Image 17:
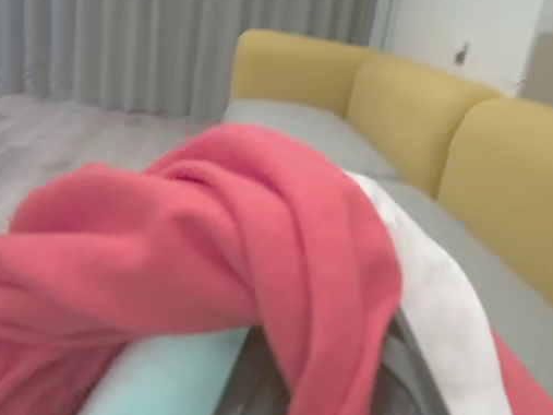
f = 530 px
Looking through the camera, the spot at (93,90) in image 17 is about 3.5 meters away.
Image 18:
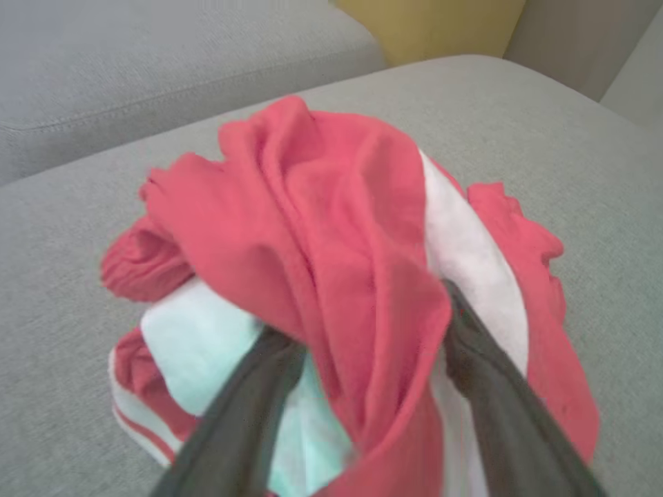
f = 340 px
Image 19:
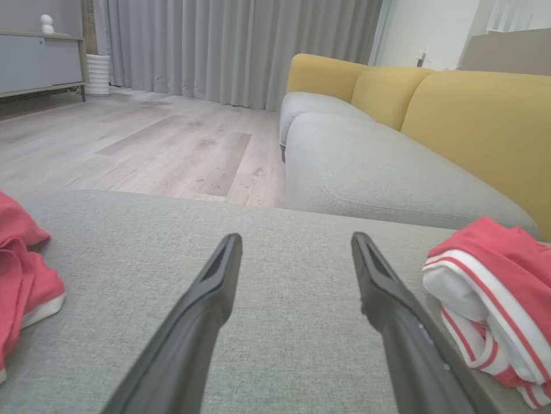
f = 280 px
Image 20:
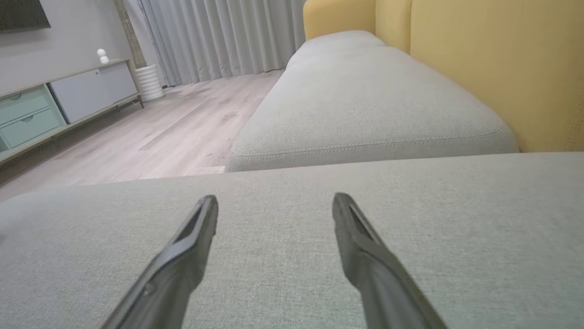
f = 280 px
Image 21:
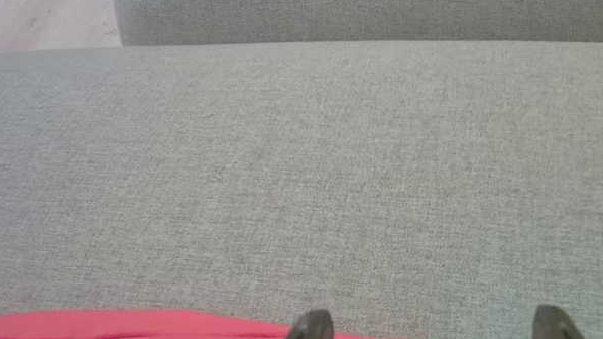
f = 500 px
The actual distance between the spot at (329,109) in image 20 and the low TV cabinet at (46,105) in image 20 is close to 2.2 meters.
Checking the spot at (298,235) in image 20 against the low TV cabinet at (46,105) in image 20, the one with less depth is the spot at (298,235) in image 20.
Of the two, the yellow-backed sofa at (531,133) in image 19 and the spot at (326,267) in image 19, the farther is the yellow-backed sofa at (531,133) in image 19.
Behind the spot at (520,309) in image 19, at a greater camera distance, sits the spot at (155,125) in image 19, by 2.0 meters.
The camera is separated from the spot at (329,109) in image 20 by 0.6 meters.
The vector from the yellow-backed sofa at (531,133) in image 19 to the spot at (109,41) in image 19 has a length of 4.0 meters.
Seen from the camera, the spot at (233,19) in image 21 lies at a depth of 0.4 meters.
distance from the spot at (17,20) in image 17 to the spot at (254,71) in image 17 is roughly 1.6 meters
